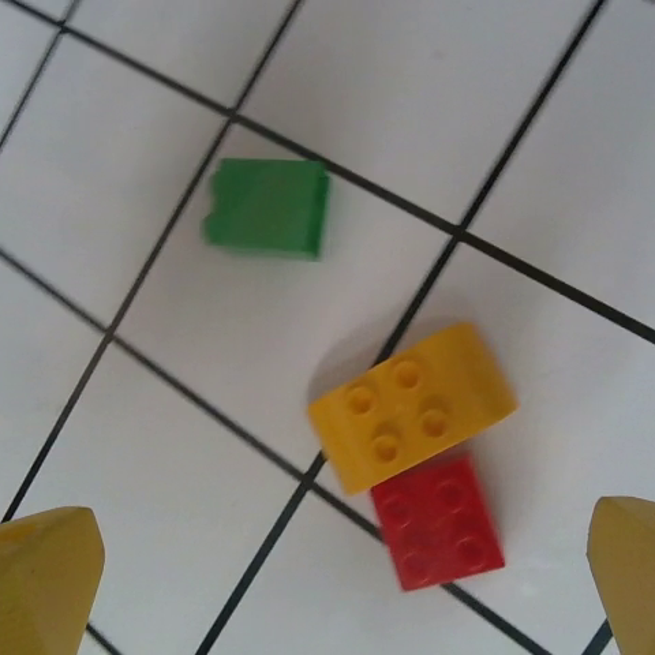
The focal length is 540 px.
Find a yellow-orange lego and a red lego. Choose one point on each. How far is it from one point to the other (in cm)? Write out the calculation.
Yellow-orange lego: at (437, 392), depth: about 16.2 cm
Red lego: at (434, 517), depth: about 15.7 cm
Offset in the image plane: about 3.6 cm
Depth offset = 16.2 - 15.7 = 0.5 cm
Straight-line distance = sqrt(offset in the image plane^2 + depth offset^2) = sqrt(3.6^2 + 0.5^2) = 3.6 cm
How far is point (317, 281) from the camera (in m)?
0.19
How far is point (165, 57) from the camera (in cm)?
22.0
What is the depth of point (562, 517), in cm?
16.4
